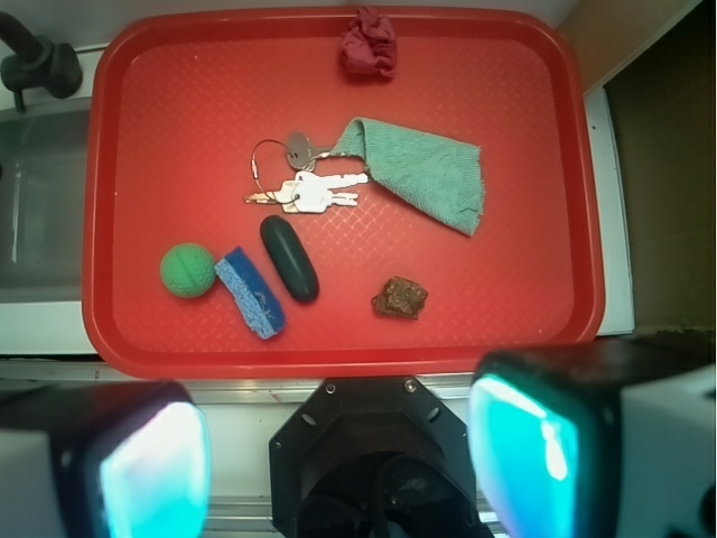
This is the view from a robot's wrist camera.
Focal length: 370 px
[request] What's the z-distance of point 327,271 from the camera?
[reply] Maybe 29.2cm.
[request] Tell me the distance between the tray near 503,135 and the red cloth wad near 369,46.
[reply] About 13.3cm.
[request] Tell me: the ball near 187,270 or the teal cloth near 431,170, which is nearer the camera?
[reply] The ball is in front.
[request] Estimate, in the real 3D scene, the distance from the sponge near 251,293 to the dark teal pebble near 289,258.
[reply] Close to 3.7cm.
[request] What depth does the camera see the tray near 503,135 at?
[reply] Roughly 30.5cm.
